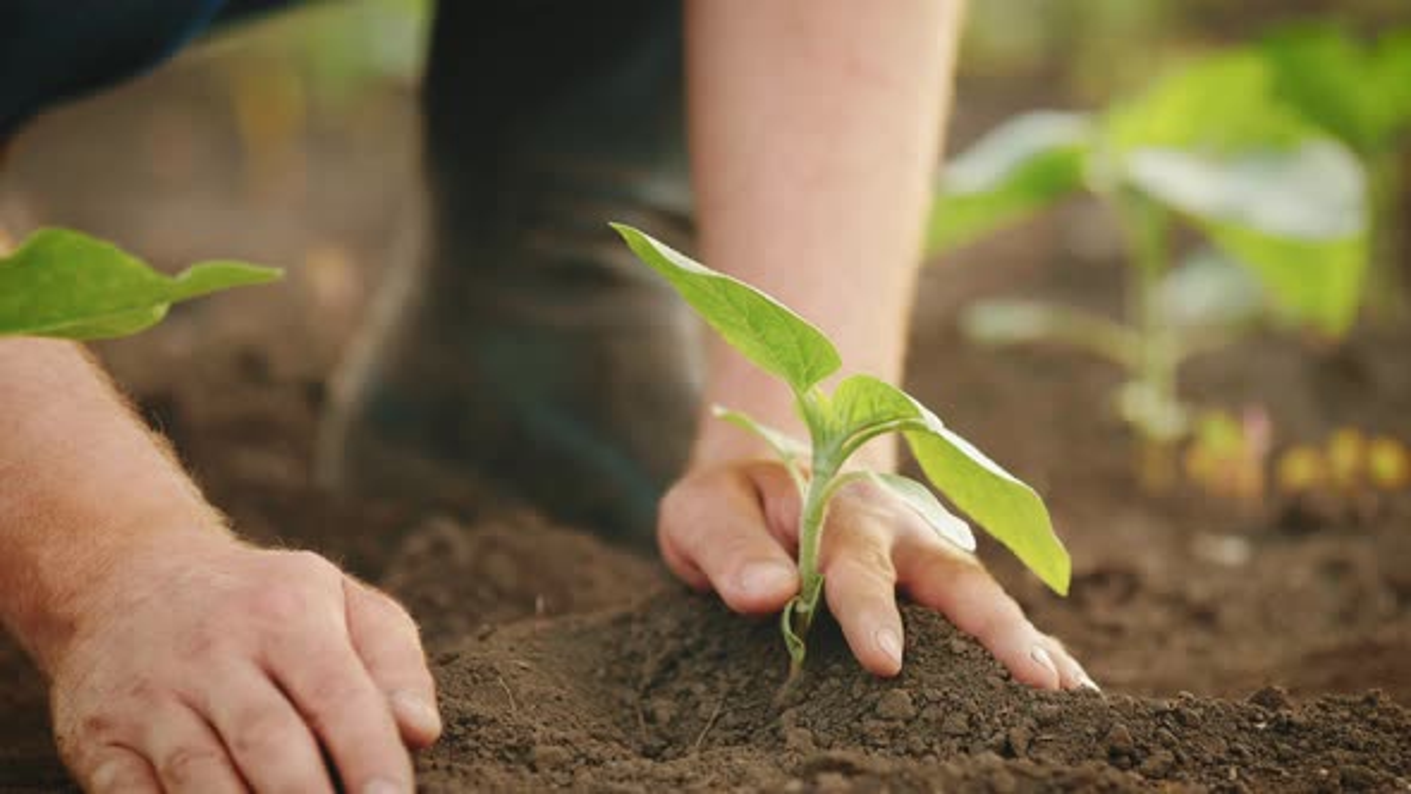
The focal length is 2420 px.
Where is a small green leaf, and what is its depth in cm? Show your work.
Pixel: (960, 474)
Endpoints: (847, 379), (1067, 565)
Size in pixels = √((1067 - 847)² + (565 - 379)²) = 288 px
Real size ≈ 8.2 cm
Distance from the camera = focal length · real size / size in pixels = 2420 · 8.2 / 288 = 68.9 cm
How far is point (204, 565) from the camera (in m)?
0.662
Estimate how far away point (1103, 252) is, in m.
1.643
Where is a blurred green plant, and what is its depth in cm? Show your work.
Pixel: (1163, 185)
Endpoints: (929, 247), (1364, 209)
Size in pixels = √((1364 - 929)² + (247 - 209)²) = 437 px
Real size ≈ 21.7 cm
Distance from the camera = focal length · real size / size in pixels = 2420 · 21.7 / 437 = 120.2 cm
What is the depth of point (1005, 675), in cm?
70.9
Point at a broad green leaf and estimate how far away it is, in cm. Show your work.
Pixel: (1275, 218)
Endpoints: (1132, 151), (1364, 269)
Size in pixels = √((1364 - 1132)² + (269 - 151)²) = 260 px
Real size ≈ 12.6 cm
Distance from the camera = focal length · real size / size in pixels = 2420 · 12.6 / 260 = 117.3 cm
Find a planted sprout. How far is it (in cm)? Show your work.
Pixel: (852, 431)
Endpoints: (613, 226), (1067, 589)
Size in pixels = √((1067 - 613)² + (589 - 226)²) = 581 px
Real size ≈ 16.6 cm
Distance from the camera = focal length · real size / size in pixels = 2420 · 16.6 / 581 = 69.1 cm
